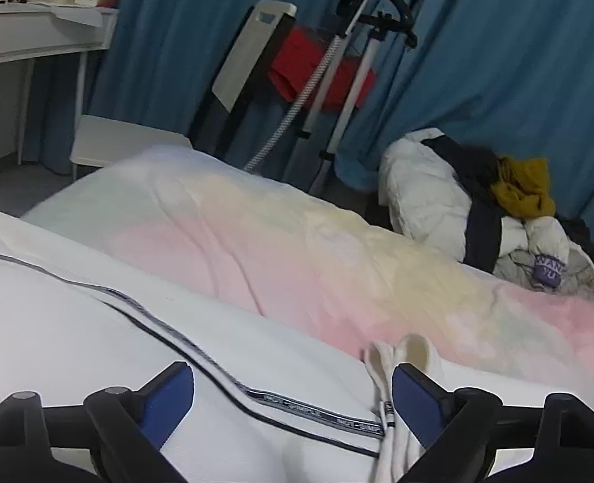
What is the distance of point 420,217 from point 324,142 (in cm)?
55.9

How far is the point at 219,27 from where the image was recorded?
1449 millimetres

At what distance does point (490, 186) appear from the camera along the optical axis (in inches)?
48.05

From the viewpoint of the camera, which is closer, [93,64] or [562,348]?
[562,348]

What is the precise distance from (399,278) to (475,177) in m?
0.86

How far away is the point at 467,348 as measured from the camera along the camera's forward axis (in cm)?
49.7

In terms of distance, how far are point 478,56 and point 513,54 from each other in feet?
0.47

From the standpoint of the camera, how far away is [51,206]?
0.41m

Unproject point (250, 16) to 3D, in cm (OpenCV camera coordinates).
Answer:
(-15.9, -76.3, 127.7)

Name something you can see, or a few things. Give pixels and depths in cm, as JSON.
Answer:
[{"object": "bed", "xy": [301, 237], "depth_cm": 51.7}]

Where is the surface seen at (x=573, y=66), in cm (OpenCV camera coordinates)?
(106.2, -70.0, 127.6)

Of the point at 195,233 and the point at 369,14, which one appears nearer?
the point at 195,233

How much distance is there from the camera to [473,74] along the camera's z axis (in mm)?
1383

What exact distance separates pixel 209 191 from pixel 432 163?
95.7 centimetres

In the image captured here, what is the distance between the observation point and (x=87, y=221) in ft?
1.33

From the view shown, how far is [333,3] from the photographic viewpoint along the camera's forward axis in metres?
1.36

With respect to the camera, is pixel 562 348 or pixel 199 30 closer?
pixel 562 348

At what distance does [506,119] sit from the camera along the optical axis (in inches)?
56.13
